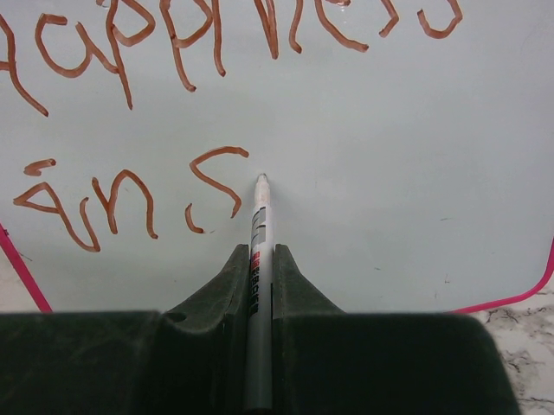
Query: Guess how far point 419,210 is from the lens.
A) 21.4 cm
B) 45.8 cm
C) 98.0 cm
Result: A)
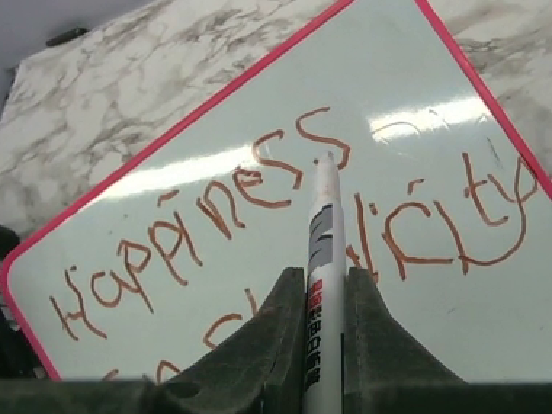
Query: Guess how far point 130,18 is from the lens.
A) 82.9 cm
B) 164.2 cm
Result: A)
